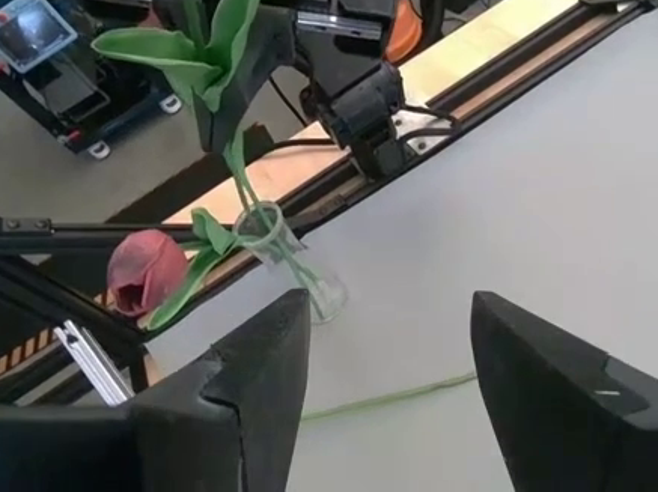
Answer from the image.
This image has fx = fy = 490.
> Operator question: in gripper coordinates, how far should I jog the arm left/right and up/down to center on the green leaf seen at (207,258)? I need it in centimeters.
It's 9.8 cm left and 6.9 cm down.
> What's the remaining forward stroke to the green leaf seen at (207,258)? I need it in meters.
0.177 m ahead.
